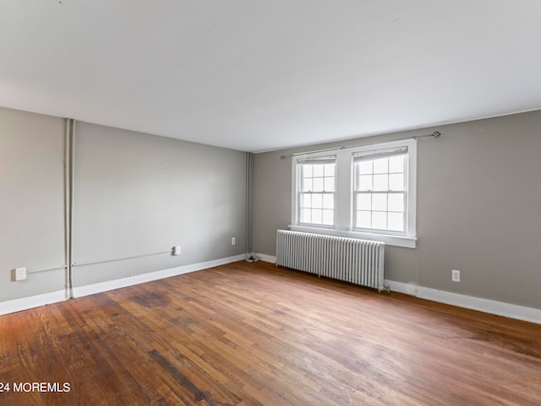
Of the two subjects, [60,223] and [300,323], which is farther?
[60,223]

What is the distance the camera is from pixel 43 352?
2.29 metres

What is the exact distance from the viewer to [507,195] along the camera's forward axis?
291cm

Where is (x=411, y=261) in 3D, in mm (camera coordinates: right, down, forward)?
(1961, 807, 3586)

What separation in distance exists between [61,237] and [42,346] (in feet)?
4.91

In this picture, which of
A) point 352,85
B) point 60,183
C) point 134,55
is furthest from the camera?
point 60,183

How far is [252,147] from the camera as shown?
203 inches

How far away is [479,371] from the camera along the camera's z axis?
6.43 ft

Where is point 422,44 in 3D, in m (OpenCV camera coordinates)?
(0.97, -1.01, 1.64)

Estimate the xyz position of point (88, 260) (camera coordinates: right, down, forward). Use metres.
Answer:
(-2.45, 0.77, 3.65)

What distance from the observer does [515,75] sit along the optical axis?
6.61 ft

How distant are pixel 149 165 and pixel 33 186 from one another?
1397 millimetres

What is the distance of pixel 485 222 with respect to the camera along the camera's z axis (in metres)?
3.06

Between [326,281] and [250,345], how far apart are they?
2.13m

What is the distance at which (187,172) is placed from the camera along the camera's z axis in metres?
4.68

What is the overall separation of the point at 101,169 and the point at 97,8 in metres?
2.82

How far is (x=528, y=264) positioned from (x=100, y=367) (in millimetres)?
4251

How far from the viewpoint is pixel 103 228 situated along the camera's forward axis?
12.4ft

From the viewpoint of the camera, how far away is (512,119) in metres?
2.88

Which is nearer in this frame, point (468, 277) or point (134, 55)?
point (134, 55)

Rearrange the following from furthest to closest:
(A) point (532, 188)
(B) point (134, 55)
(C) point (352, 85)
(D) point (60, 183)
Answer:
(D) point (60, 183) > (A) point (532, 188) > (C) point (352, 85) > (B) point (134, 55)

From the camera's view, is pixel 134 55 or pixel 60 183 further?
pixel 60 183

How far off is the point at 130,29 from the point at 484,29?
6.74 ft
